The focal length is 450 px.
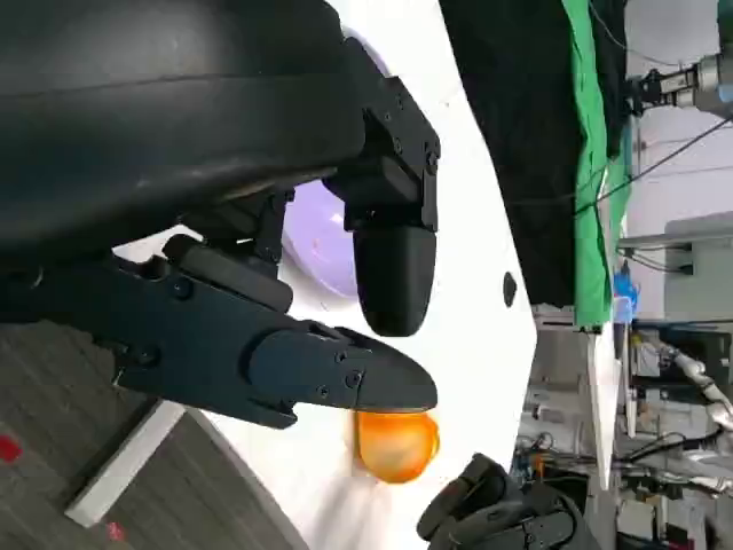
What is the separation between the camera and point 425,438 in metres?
0.356

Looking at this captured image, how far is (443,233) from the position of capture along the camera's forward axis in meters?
0.511

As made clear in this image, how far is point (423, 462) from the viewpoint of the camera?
353mm

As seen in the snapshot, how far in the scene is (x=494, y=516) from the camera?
228 millimetres
